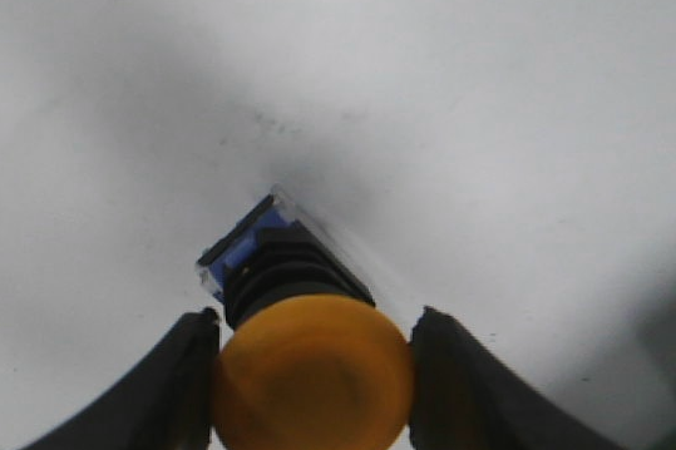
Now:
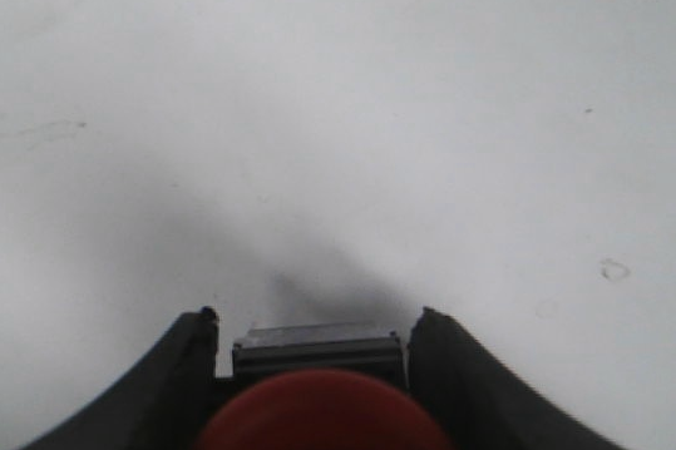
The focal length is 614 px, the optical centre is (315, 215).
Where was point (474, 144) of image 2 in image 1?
out of view
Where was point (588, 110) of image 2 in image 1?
out of view
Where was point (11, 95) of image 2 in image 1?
out of view
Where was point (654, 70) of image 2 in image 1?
out of view
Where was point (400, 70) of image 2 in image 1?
out of view
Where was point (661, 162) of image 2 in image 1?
out of view
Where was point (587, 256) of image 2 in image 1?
out of view
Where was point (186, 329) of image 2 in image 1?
on the gripper
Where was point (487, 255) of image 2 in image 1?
out of view
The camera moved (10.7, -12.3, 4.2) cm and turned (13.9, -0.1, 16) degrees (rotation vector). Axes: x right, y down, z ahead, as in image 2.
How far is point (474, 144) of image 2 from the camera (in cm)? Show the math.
Match in image 1: out of view, so can't triangulate
Estimated depth ≈ 16.9 cm
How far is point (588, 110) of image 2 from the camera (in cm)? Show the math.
Match in image 1: out of view, so can't triangulate
Estimated depth ≈ 17.5 cm
